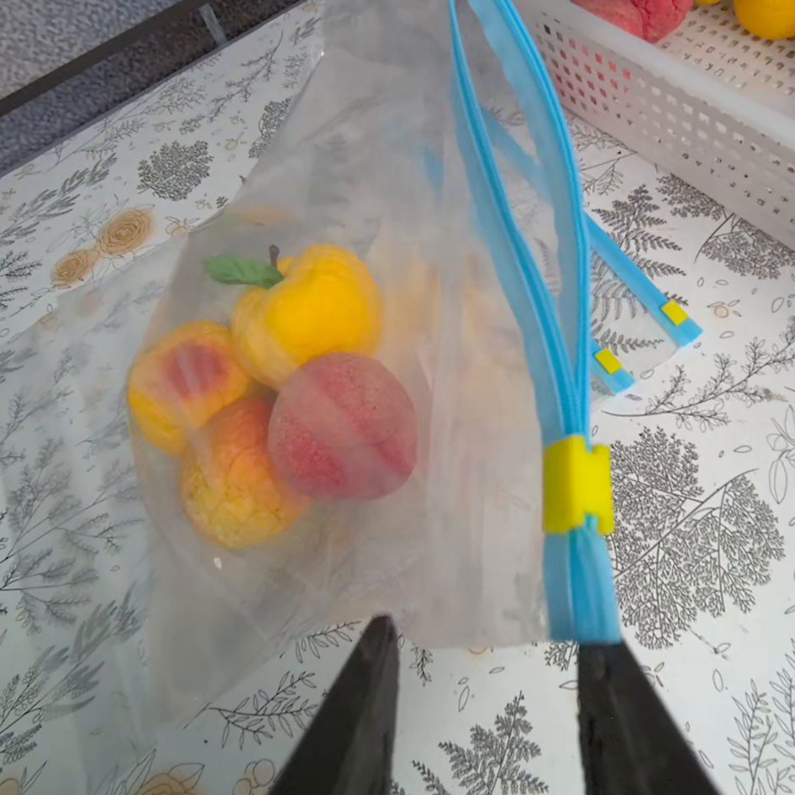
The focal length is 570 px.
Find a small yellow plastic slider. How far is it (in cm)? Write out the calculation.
Pixel: (576, 468)
Edges: (544, 484), (611, 484)
Size in pixels = 611 - 544 = 67 px
Physical size ≈ 1.2 cm
Depth = focal length * physical size / size in pixels = 570 * 1.2 / 67 = 10.2 cm
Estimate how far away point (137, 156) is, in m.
0.450
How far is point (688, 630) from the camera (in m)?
0.256
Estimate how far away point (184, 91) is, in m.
0.484
